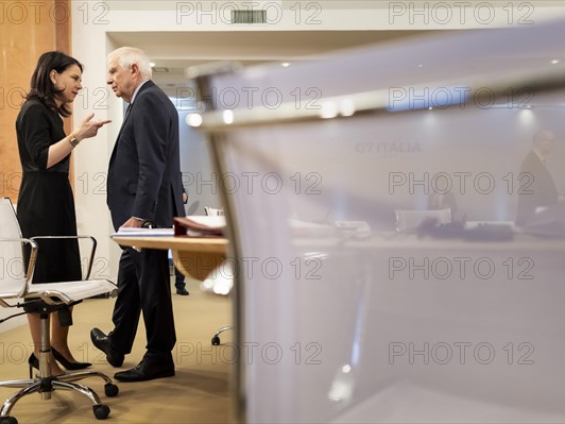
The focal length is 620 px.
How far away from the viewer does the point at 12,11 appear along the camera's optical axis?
523 cm

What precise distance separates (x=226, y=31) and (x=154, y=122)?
13.1 ft

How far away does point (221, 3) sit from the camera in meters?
6.47

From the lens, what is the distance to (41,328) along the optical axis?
2.48 meters

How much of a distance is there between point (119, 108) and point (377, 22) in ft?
9.66

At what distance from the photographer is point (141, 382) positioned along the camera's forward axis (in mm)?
2920

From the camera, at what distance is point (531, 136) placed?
1.86 ft

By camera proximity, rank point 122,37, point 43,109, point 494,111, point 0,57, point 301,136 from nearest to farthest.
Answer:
point 494,111 < point 301,136 < point 43,109 < point 0,57 < point 122,37

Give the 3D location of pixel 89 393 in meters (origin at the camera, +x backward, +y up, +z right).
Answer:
(-2.37, -0.70, -0.74)

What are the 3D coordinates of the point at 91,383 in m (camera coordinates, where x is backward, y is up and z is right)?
(-2.91, -0.80, -0.90)

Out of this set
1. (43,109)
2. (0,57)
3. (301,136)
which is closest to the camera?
(301,136)

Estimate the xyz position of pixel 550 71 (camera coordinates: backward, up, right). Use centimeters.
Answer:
(-53, 12, 23)

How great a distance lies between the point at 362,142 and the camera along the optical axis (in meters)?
0.64

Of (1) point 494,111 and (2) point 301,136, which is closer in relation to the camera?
(1) point 494,111

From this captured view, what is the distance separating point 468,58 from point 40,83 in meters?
2.67

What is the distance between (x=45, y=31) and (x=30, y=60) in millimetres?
312

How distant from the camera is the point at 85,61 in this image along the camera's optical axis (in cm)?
629

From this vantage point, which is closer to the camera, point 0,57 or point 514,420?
point 514,420

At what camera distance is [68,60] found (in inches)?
114

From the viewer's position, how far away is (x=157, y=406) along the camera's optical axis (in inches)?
99.7

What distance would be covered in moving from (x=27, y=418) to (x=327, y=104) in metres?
2.21

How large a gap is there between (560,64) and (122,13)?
639cm

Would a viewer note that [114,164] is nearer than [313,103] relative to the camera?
No
